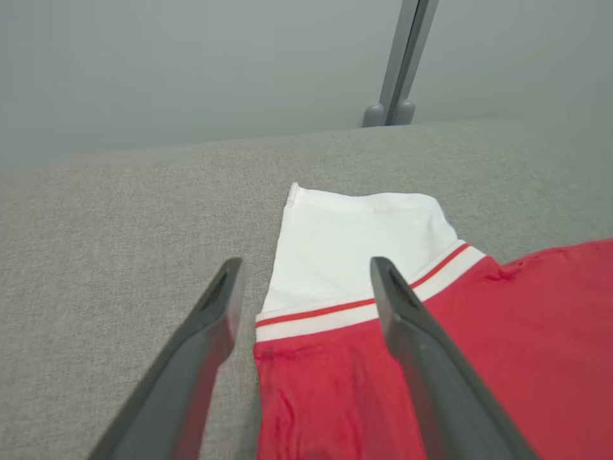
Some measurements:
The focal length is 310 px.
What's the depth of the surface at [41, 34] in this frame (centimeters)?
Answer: Approximately 39 cm.
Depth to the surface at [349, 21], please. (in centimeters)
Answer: It's roughly 47 cm from the lens.
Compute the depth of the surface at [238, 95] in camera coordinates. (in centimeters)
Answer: Close to 52 cm.
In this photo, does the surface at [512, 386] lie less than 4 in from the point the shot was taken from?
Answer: No.
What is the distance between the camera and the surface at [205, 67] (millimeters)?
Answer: 476 mm, roughly.
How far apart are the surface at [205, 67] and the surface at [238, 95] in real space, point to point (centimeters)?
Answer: About 7 cm apart.
